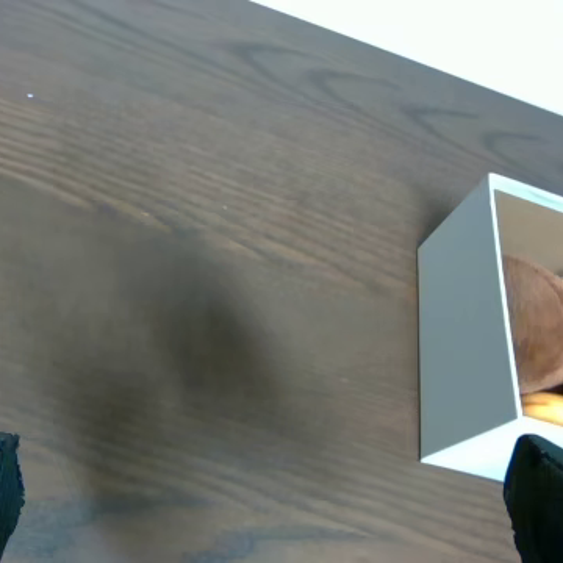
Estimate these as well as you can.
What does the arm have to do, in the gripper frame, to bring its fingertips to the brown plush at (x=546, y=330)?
186 mm to the right; 98 mm down; 207 mm forward
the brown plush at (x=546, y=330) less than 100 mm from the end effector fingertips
nope
